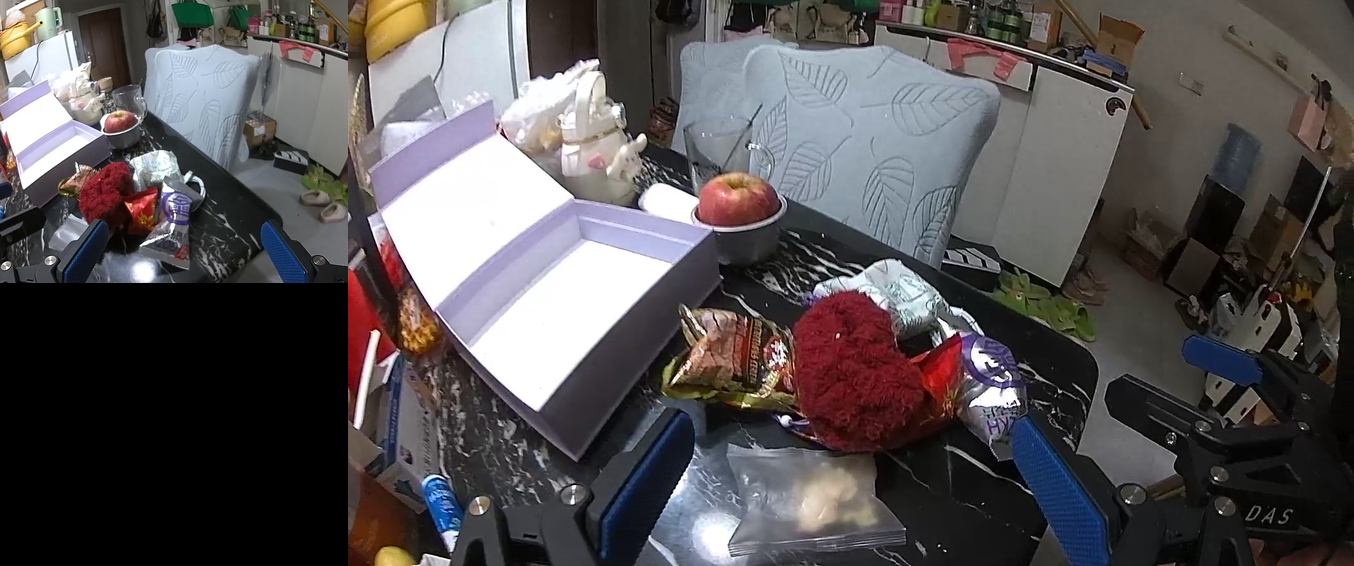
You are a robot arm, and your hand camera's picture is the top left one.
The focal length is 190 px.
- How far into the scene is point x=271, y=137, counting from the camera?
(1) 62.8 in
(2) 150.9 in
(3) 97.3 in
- 1
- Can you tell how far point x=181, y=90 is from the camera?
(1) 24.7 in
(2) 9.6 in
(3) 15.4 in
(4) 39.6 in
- 1
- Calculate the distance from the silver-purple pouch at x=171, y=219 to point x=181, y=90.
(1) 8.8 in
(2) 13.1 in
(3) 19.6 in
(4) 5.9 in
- 3
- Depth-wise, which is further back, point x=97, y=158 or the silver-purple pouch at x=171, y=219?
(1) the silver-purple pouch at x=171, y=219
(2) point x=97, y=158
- 2
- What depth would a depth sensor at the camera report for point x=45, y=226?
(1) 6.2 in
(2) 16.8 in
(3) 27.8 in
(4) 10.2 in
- 4
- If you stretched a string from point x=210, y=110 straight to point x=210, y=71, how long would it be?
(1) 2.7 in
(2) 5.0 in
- 2
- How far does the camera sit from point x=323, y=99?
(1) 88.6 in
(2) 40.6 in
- 2
